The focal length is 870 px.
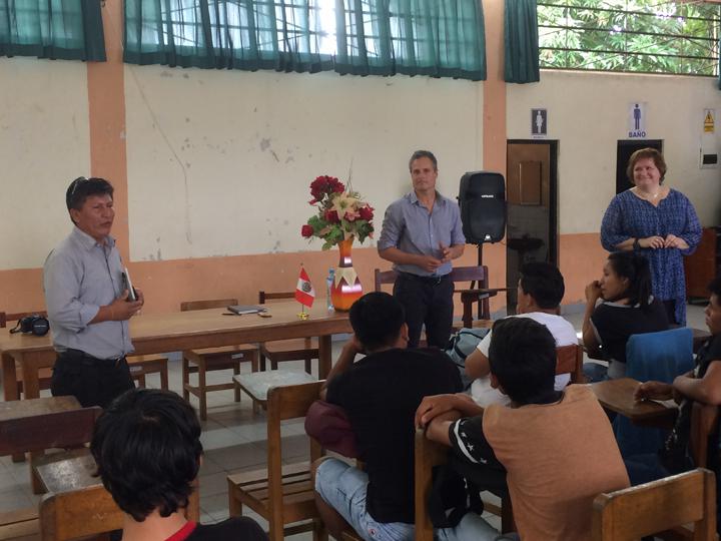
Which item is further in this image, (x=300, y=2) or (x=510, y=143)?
(x=510, y=143)

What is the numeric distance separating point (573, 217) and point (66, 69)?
17.3 ft

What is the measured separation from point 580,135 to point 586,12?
1315 mm

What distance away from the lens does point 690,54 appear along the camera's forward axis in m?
9.90

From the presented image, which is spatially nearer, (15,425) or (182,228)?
(15,425)

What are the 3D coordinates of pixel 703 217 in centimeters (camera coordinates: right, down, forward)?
(393, -60, 993)

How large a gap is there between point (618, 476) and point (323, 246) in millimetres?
2843

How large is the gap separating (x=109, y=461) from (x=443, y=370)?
1373 mm

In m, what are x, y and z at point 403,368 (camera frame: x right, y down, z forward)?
(0.13, 0.29, 2.61)

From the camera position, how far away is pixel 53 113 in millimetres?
6465

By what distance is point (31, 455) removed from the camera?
4418 millimetres

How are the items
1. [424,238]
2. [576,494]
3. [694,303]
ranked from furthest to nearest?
[694,303], [424,238], [576,494]

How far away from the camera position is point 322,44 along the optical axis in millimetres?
7410

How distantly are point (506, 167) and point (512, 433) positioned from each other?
693cm

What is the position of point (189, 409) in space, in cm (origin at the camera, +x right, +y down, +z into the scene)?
(-30, 24, 153)

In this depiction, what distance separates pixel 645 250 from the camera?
526 centimetres

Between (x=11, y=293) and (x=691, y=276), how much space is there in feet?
23.6

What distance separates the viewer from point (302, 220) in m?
7.55

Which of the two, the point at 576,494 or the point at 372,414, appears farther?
the point at 372,414

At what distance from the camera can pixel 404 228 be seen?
17.3 feet

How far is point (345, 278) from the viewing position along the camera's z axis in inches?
190

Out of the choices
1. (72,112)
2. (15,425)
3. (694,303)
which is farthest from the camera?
(694,303)

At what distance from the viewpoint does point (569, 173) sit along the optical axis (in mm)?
9047
